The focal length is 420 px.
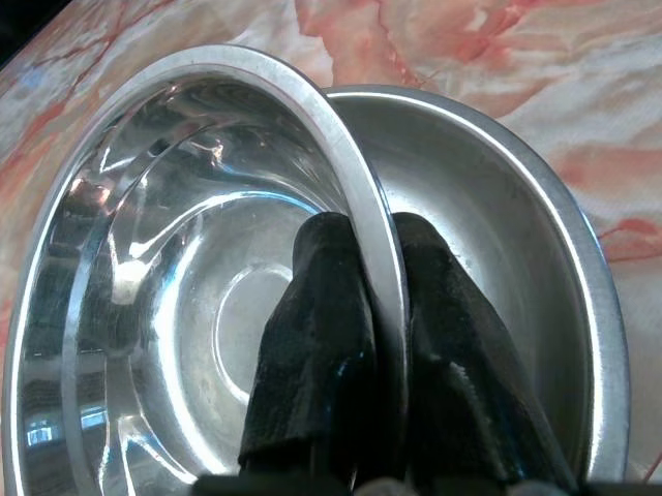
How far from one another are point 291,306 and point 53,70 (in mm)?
592

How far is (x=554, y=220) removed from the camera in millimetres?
101

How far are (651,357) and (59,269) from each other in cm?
17.8

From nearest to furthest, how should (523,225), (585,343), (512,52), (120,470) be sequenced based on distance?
(585,343) → (523,225) → (120,470) → (512,52)

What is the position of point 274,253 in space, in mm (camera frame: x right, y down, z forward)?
(-19, 4, 142)

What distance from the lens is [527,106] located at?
164 mm

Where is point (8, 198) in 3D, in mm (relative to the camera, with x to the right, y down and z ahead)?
(-284, -38, 368)

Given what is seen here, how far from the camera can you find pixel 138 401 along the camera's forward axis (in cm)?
14.9

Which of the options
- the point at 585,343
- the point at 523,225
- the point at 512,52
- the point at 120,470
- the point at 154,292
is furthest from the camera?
the point at 512,52

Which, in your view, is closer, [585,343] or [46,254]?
[585,343]

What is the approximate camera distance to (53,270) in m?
0.140

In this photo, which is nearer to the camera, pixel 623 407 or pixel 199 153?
pixel 623 407

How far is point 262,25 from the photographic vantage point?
1.000 ft

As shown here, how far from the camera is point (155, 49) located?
0.384 meters

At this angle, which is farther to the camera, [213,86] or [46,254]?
[46,254]

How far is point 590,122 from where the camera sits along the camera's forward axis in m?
0.148

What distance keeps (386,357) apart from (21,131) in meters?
0.528

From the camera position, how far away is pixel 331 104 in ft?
0.250

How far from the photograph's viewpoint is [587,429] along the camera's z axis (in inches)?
3.28

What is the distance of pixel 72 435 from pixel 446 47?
8.81 inches

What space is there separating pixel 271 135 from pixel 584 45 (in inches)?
5.37

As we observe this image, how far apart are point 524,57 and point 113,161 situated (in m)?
0.168

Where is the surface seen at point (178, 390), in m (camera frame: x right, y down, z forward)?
(-0.054, 0.053, 0.149)
